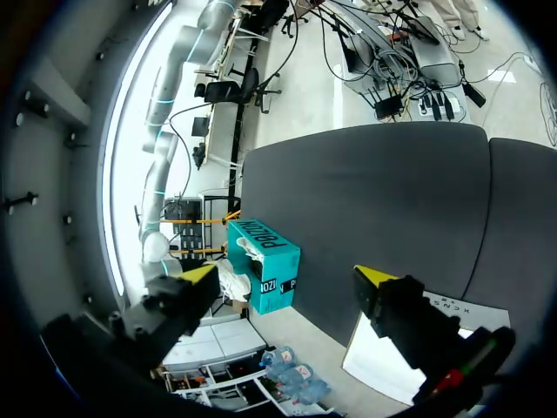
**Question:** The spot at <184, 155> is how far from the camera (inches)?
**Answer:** 110.8

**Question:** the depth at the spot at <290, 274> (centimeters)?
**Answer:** 66.9

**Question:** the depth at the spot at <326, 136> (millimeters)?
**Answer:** 566

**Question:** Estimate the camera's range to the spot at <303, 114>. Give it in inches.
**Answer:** 71.2

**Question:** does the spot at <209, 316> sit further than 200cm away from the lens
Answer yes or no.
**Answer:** Yes.

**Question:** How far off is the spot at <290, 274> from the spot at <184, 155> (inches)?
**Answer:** 118.1

